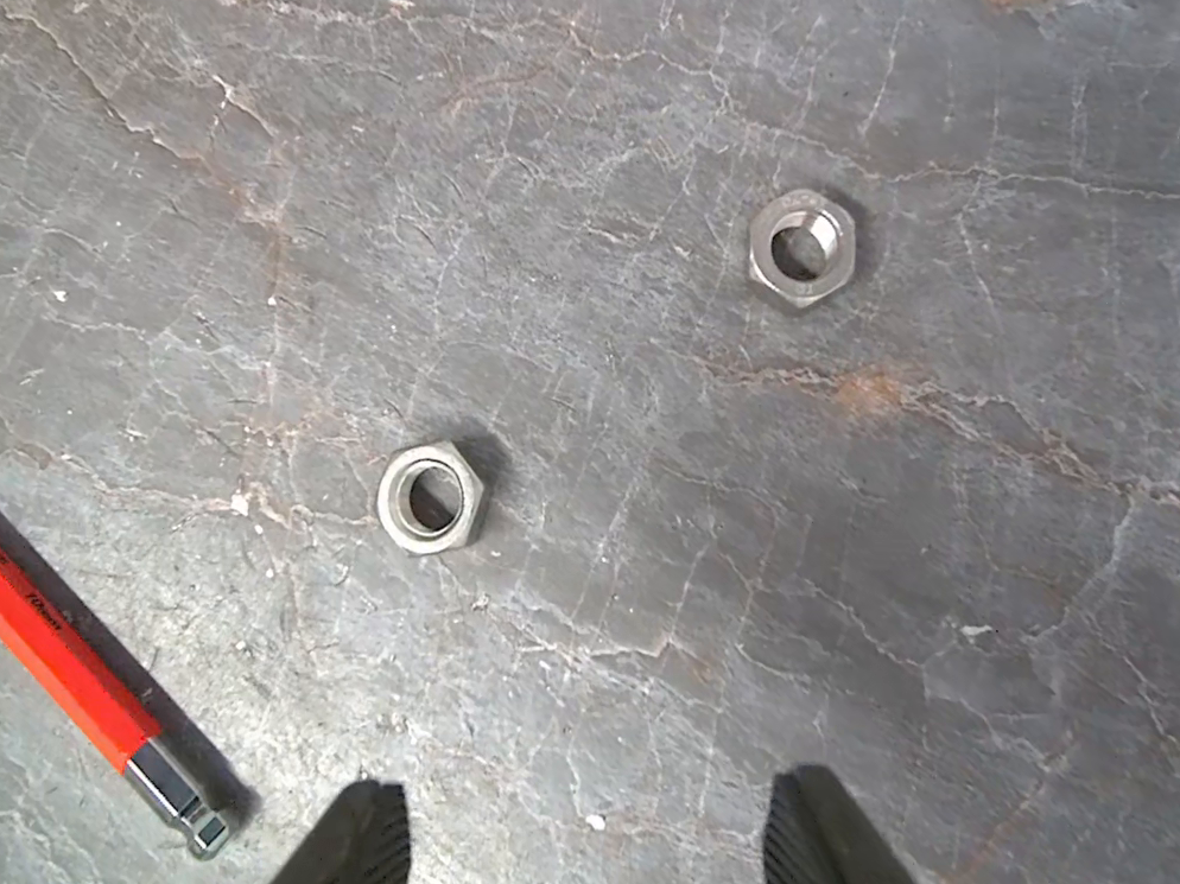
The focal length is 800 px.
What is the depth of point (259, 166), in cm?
20.9
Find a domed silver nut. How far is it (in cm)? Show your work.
Pixel: (806, 228)
Edge pixels: (802, 190), (802, 307)
Apparent size = 307 - 190 = 117 px
Physical size ~ 2.6 cm
Distance = focal length * physical size / apparent size = 800 * 2.6 / 117 = 17.8 cm
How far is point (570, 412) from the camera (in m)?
0.20
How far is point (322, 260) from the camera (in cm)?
20.5
